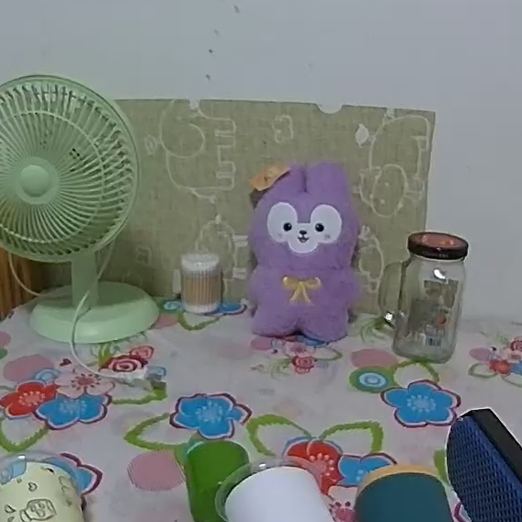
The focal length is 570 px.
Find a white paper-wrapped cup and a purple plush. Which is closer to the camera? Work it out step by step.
White paper-wrapped cup: at (274, 507), depth ≈ 33.0 cm
Purple plush: at (305, 225), depth ≈ 68.6 cm
Comparison: 33.0 < 68.6
Answer: white paper-wrapped cup
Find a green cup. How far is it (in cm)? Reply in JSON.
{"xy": [208, 462], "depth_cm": 39.6}
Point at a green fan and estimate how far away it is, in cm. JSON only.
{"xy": [44, 151], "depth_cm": 58.6}
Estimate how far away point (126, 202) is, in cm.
62.3
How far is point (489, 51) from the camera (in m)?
0.648
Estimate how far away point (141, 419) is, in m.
0.528
